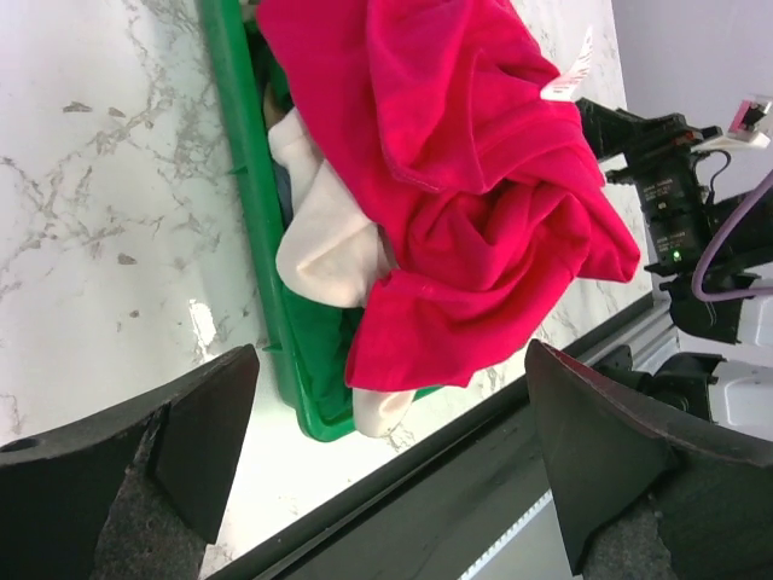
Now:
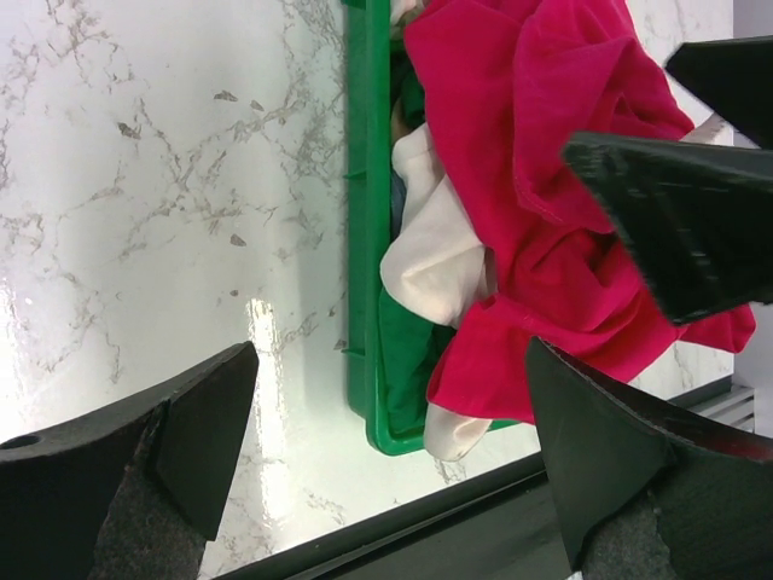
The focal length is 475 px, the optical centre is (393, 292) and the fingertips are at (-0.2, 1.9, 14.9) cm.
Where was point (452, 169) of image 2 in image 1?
[329, 151]
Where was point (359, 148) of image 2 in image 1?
[238, 140]
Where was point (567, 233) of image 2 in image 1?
[450, 198]
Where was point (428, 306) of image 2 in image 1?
[330, 293]
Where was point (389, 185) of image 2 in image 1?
[272, 176]
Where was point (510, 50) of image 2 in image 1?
[362, 18]
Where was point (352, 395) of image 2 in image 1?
[282, 390]
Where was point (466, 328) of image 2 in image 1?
[373, 306]
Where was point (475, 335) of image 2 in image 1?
[382, 312]
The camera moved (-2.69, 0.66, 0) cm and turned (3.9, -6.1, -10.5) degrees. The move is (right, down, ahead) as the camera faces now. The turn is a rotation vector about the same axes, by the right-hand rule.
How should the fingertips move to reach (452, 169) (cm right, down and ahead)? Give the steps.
Same point in image 1: (329, 151)
Lens distortion: small
With the camera's turn undone = (329, 151) rotated by (-3.9, 6.1, 10.5) degrees = (404, 182)
Disparity in x = 404 - 452 = -48 px
Pixels from centre = 404 - 393 = 11 px
Depth = (focal length × move right - pixels from centre × move ahead) / disparity = (475 × (-2.69) - 11 × 0) / (-48) = (-1277.75 - 0) / (-48) = -1277.75 / (-48) = 26.6 cm
Right of the camera = (x - centre x) × depth / focal length = (452 - 393) × 26.6 / 475 = 3.3 cm
Down from the camera = (y - centre y) × depth / focal length = (169 - 292) × 26.6 / 475 = -6.9 cm
From the fingertips = (right, down, depth) - fingertips = (3.3, -6.9, 26.6) - (-0.2, 1.9, 14.9) = (3.5, -8.8, 11.7) cm
Between the fingers? no
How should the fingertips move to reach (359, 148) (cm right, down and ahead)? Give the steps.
Same point in image 1: (238, 140)
Lens distortion: small
With the camera's turn undone = (238, 140) rotated by (-3.9, 6.1, 10.5) degrees = (320, 158)
Disparity in x = 320 - 359 = -39 px
Pixels from centre = 320 - 393 = -73 px
Depth = (focal length × move right - pixels from centre × move ahead) / disparity = (475 × (-2.69) - (-73) × 0) / (-39) = (-1277.75 - 0) / (-39) = -1277.75 / (-39) = 32.8 cm
Right of the camera = (x - centre x) × depth / focal length = (359 - 393) × 32.8 / 475 = -2.3 cm
Down from the camera = (y - centre y) × depth / focal length = (148 - 292) × 32.8 / 475 = -9.9 cm
From the fingertips = (right, down, depth) - fingertips = (-2.3, -9.9, 32.8) - (-0.2, 1.9, 14.9) = (-2.1, -11.8, 17.9) cm
Between the fingers? no
